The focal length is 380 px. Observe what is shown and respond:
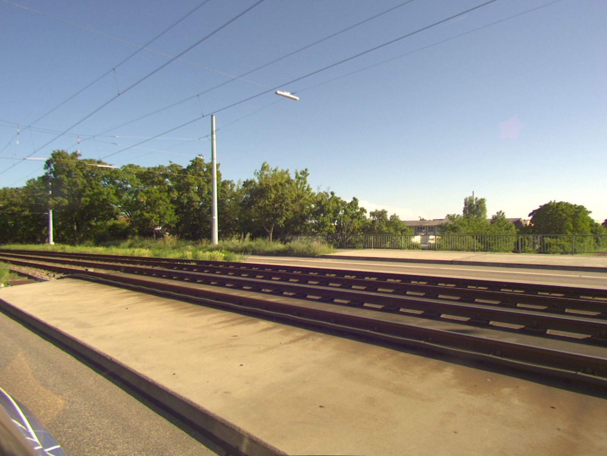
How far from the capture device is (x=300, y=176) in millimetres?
34433

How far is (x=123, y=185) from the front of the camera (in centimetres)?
5249

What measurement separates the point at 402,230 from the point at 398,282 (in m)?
19.2

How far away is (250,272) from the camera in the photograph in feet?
42.2

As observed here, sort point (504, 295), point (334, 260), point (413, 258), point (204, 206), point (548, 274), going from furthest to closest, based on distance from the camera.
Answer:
point (204, 206) → point (334, 260) → point (413, 258) → point (548, 274) → point (504, 295)

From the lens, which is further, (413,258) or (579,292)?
(413,258)

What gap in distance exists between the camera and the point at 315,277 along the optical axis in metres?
11.2

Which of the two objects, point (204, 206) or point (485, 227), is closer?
point (204, 206)

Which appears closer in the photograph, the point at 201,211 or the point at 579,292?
the point at 579,292

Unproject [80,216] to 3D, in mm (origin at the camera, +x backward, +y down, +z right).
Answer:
(-55794, -1658, -31882)

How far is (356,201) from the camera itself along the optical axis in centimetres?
3673

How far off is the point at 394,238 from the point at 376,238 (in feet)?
4.91

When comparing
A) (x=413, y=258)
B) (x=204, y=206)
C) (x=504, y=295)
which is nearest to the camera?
(x=504, y=295)

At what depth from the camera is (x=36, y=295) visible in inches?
369

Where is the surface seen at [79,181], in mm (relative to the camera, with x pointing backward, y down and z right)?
(-53077, -6118, -30456)

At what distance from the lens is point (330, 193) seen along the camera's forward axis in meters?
36.8

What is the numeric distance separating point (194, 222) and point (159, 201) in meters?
6.65

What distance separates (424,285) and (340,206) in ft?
96.8

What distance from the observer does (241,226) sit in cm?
4026

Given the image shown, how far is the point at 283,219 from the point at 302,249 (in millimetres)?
3166

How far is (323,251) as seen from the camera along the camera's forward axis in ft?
74.3

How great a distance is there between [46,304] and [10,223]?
89.4 metres

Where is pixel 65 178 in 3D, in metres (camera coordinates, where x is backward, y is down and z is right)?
(-52.85, -6.46, -32.10)
